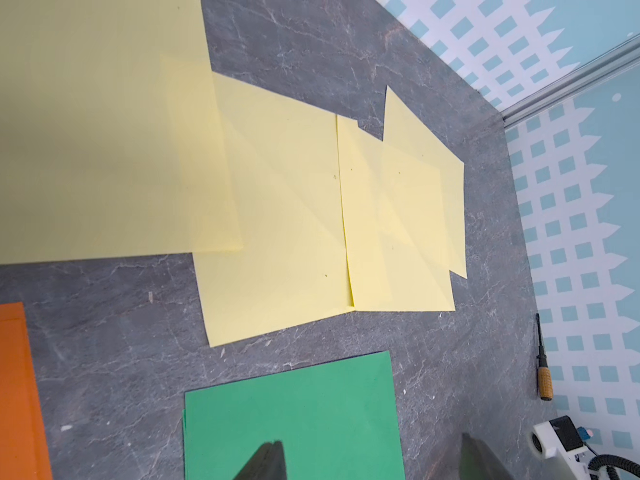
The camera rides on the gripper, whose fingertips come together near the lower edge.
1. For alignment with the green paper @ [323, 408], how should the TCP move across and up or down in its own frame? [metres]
0.036 to the left; 0.116 down
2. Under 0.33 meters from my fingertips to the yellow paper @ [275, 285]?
Yep
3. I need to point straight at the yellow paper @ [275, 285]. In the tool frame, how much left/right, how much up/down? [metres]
0.072 to the left; 0.028 down
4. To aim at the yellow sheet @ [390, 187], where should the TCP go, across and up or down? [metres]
0.027 to the right; 0.008 up
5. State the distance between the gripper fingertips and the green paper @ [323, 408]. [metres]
0.177
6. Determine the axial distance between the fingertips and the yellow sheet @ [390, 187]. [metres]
0.322
